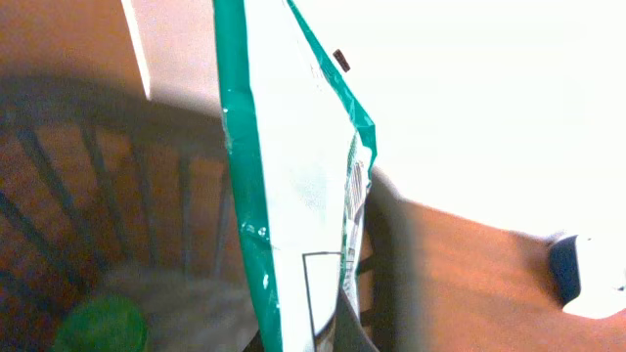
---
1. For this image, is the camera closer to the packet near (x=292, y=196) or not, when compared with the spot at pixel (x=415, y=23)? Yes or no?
Yes.
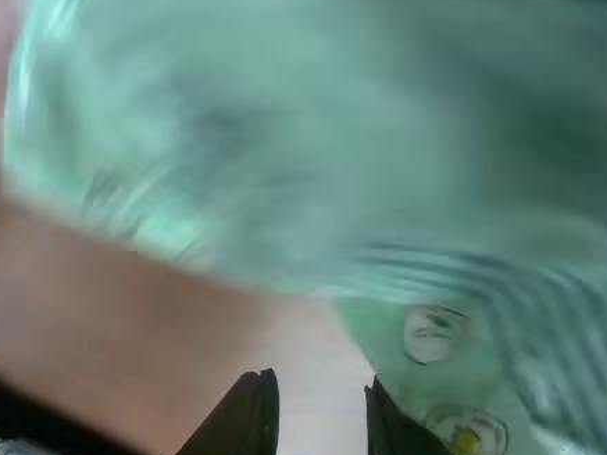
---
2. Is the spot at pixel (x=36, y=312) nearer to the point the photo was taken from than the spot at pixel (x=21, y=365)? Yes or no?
Yes.
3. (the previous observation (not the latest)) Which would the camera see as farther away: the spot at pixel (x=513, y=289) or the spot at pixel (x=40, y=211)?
The more distant is the spot at pixel (x=513, y=289).
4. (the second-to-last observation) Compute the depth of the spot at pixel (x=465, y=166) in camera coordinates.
It's about 53.9 cm away.
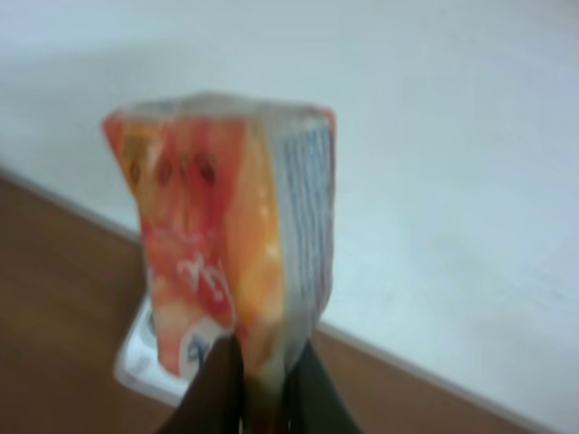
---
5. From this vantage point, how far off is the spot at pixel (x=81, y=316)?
About 38.0 cm from the camera.
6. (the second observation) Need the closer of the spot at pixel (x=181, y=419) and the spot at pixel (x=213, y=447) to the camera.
Going with the spot at pixel (x=213, y=447).
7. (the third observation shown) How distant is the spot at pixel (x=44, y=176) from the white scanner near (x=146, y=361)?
26.0 cm or so.
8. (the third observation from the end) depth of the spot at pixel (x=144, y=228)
The depth is 33.4 cm.
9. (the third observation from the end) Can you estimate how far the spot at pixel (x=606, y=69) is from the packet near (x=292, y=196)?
49.8 cm or so.
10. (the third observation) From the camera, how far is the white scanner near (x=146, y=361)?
32.4 cm.
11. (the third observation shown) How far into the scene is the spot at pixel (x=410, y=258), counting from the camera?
Roughly 34.4 cm.
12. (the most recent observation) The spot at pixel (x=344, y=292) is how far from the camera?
About 40.8 cm from the camera.
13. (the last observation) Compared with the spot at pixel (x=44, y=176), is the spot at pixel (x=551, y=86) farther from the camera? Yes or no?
No.
